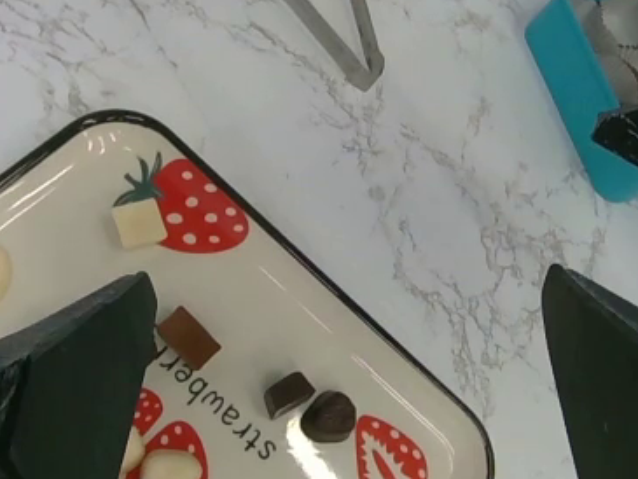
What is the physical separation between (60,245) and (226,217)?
4.04 inches

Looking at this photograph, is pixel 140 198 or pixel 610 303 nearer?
pixel 610 303

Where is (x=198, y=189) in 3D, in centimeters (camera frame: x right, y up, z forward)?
(-7.9, 3.3, 45.5)

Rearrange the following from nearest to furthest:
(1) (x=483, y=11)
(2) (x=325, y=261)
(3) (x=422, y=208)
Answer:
(2) (x=325, y=261) → (3) (x=422, y=208) → (1) (x=483, y=11)

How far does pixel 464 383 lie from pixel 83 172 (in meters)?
0.288

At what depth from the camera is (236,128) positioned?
488mm

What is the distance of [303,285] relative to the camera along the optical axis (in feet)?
1.489

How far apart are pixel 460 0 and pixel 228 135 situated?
0.258 m

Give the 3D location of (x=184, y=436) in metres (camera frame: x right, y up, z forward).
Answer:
(-0.078, -0.114, 0.409)

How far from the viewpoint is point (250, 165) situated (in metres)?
0.481

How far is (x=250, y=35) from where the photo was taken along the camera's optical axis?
0.517 meters

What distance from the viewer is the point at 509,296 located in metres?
0.506

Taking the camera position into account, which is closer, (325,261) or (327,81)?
(325,261)

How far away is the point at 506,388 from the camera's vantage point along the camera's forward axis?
480 millimetres

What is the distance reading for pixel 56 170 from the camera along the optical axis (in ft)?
1.425

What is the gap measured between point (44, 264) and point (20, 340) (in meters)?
0.331

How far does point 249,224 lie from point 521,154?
0.241 meters

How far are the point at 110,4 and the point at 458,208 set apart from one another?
29.7cm

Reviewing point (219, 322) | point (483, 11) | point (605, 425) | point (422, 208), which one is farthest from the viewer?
point (483, 11)

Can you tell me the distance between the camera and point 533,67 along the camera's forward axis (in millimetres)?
590

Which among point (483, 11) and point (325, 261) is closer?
point (325, 261)

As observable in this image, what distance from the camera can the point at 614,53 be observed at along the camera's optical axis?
22.99 inches

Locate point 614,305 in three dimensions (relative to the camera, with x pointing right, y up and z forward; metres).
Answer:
(0.051, -0.011, 0.117)
